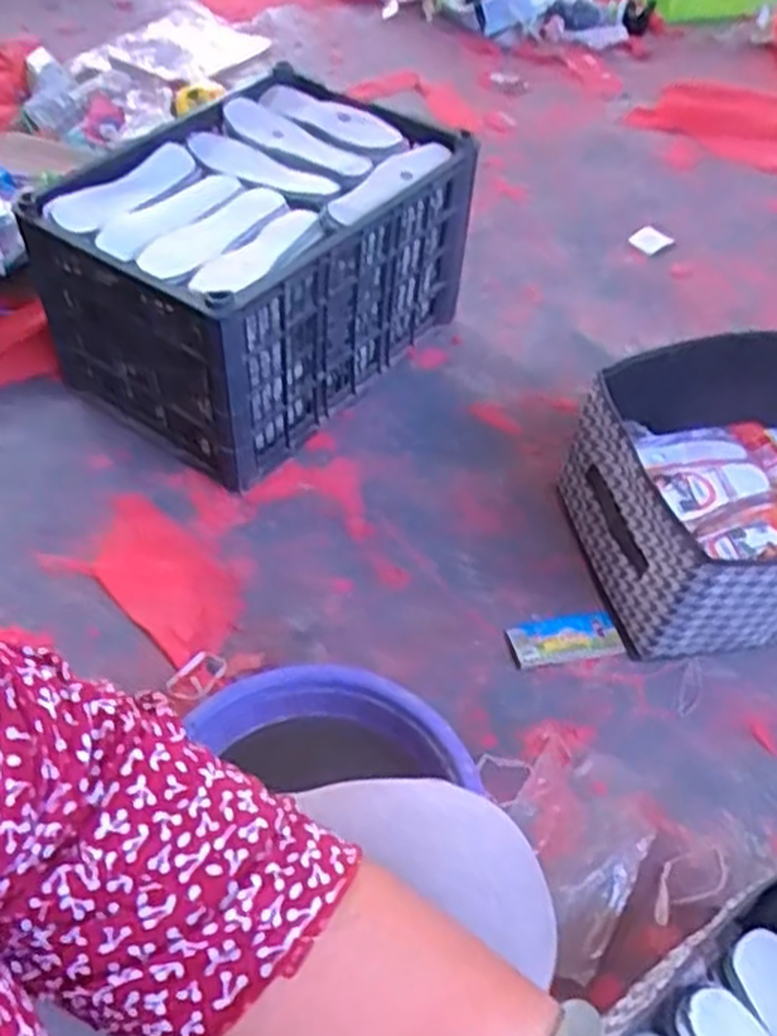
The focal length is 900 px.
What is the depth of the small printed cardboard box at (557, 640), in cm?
100.0
